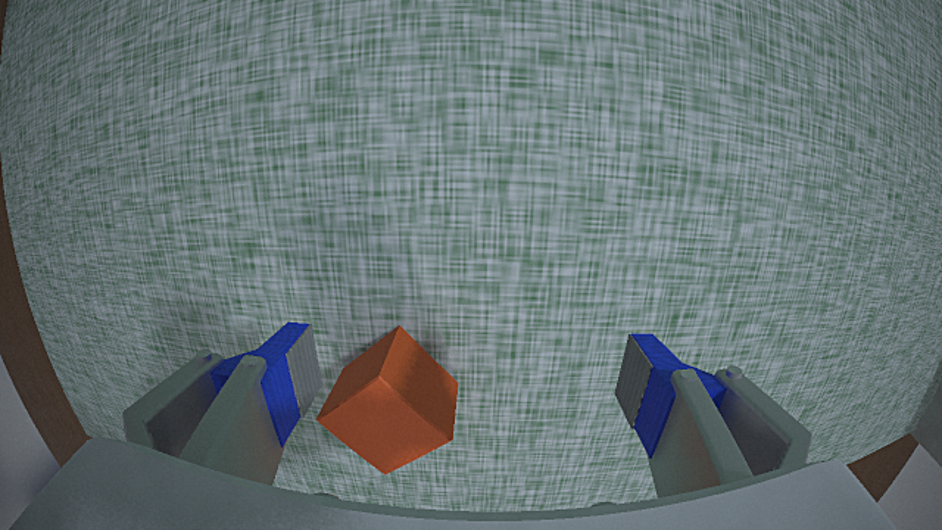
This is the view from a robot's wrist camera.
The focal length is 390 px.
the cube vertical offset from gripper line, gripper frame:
Down: 4.8 centimetres.
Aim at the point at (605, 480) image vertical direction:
Down.
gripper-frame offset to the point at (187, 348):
Left: 20.2 centimetres, down: 6.3 centimetres, forward: 9.0 centimetres.
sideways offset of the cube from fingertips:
Left: 3.5 centimetres.
